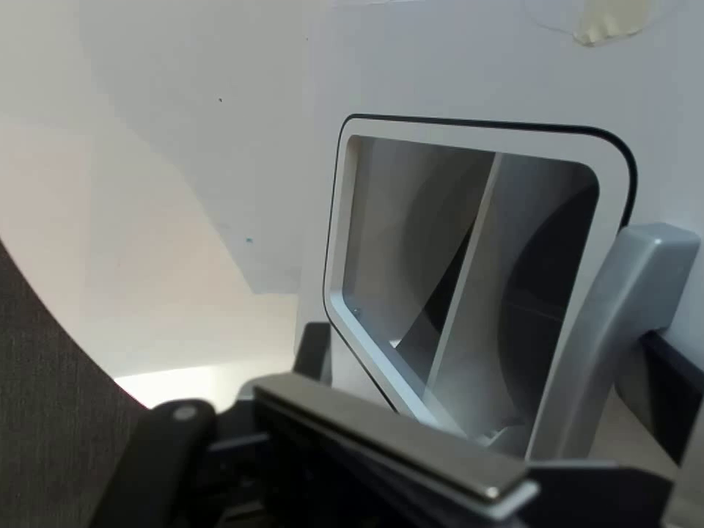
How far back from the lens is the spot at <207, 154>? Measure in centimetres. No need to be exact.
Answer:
Around 40 centimetres.
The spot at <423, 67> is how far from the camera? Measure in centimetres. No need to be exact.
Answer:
Around 29 centimetres.
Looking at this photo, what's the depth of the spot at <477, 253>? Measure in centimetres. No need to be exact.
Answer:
Around 27 centimetres.
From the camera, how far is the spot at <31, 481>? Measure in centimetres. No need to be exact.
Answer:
Around 133 centimetres.
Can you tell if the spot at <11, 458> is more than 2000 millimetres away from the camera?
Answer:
Nope.
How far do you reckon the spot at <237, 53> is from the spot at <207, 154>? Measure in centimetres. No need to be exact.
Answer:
Around 7 centimetres.
